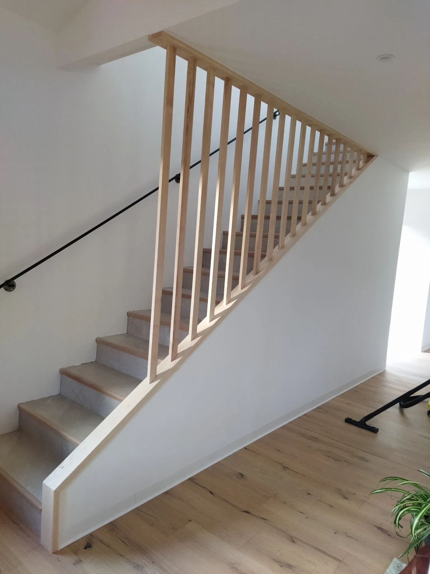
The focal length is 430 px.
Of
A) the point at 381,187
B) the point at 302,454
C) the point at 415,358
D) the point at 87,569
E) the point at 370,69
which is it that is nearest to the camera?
the point at 87,569

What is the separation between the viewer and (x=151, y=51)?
3.09 meters

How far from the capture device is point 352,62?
214 centimetres

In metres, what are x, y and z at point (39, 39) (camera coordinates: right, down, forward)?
(-1.01, -1.42, 2.44)

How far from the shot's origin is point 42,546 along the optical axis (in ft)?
6.28

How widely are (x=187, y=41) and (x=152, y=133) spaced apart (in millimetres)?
1168

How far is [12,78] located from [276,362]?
2438 millimetres

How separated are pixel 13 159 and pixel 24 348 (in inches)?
43.6

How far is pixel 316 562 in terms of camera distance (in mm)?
1907

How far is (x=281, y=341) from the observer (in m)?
3.16

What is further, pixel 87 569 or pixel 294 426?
pixel 294 426

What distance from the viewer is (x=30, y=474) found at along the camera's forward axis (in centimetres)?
219

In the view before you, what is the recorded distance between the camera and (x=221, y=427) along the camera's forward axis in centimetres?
271

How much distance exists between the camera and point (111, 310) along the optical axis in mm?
3090

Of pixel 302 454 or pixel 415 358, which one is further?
pixel 415 358

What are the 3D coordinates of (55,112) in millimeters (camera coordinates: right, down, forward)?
(-953, -1045, 2559)

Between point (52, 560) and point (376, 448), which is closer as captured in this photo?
point (52, 560)

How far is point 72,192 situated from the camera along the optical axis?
271cm

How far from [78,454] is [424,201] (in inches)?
227

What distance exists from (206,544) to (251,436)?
3.47 feet

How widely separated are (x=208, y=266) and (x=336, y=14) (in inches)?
90.0

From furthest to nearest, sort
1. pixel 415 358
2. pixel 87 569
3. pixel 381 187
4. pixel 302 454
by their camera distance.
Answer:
1. pixel 415 358
2. pixel 381 187
3. pixel 302 454
4. pixel 87 569

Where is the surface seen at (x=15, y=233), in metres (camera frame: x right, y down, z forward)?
(-1.15, -0.30, 2.45)
